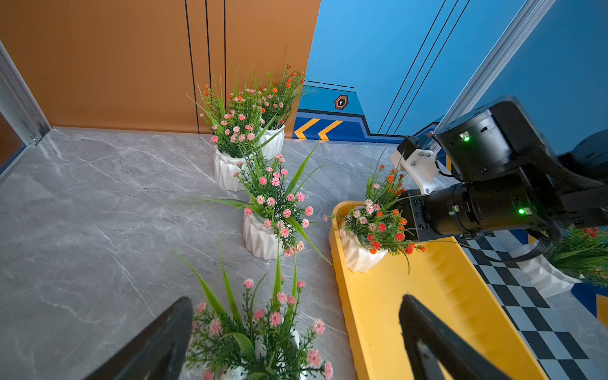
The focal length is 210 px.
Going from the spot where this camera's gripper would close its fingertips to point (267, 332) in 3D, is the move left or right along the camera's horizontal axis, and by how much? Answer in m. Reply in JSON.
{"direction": "left", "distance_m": 0.027}

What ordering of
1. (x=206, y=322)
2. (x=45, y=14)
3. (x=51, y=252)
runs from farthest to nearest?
(x=45, y=14), (x=51, y=252), (x=206, y=322)

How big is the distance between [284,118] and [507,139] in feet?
1.342

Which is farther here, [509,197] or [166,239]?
[166,239]

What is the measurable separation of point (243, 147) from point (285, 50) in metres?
0.346

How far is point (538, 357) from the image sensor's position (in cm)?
32.7

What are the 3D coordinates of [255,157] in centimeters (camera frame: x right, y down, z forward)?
(-6.0, -3.8, 30.3)

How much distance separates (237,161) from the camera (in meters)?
0.412

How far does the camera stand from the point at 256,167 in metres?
0.300

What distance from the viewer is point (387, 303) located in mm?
369

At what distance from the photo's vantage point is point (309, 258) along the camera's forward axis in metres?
0.396

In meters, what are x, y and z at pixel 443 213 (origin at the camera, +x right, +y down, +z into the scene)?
(0.177, 0.031, 0.259)

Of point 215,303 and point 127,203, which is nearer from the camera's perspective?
point 215,303

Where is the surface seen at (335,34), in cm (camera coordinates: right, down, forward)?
(9.4, -35.1, 52.4)

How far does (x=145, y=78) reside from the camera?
1.596 ft

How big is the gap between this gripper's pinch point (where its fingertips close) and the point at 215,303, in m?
0.146

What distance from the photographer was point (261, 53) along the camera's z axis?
51.2 cm

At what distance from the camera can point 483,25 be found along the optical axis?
1.972ft

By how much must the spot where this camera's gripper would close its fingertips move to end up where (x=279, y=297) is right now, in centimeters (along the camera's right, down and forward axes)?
(-1.6, 3.9, 8.8)

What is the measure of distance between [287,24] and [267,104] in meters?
0.182

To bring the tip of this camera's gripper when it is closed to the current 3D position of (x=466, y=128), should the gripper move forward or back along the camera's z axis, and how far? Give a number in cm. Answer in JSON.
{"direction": "forward", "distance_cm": 10.5}

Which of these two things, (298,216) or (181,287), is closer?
(298,216)

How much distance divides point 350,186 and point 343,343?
0.339m

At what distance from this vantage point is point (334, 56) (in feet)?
1.839

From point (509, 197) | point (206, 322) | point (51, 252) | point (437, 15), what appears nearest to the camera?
point (206, 322)

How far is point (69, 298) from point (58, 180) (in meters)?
0.231

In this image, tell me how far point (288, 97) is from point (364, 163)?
1.010 feet
